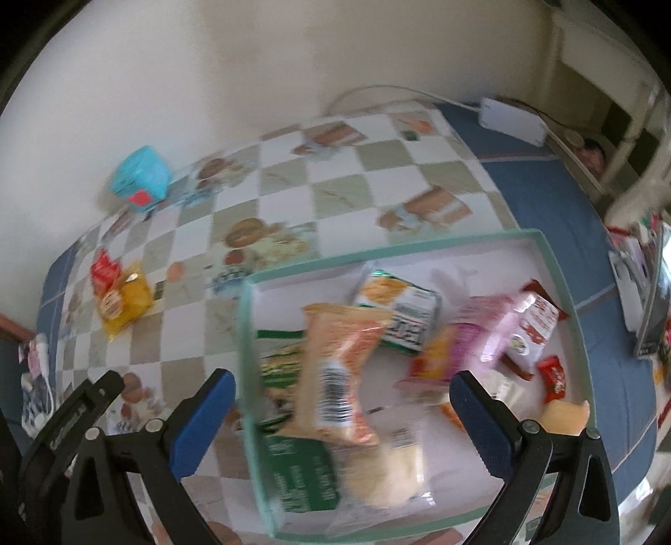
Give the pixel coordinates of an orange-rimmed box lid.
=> I can't find the orange-rimmed box lid in this picture.
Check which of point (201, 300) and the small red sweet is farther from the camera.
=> Point (201, 300)
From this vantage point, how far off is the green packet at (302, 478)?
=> 15.2 cm
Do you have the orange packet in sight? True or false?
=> True
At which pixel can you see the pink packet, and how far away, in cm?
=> (491, 331), 13.8 cm
